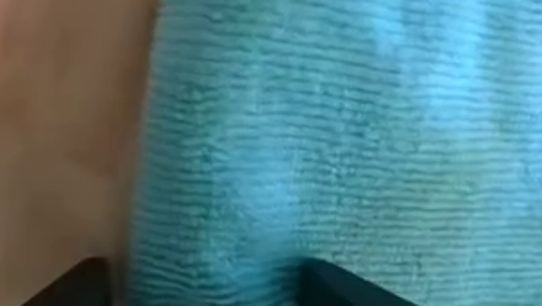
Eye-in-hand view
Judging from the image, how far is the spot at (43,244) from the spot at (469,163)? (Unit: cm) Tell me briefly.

About 8.0 cm apart.

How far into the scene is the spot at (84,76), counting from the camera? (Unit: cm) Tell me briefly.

It's roughly 9.0 cm from the lens.

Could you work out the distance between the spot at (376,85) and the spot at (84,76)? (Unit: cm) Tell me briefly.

My estimate is 5.0 cm.

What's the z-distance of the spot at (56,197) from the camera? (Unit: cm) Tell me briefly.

Roughly 8.8 cm from the viewpoint.

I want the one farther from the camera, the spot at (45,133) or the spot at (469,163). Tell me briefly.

The spot at (469,163) sits farther back.

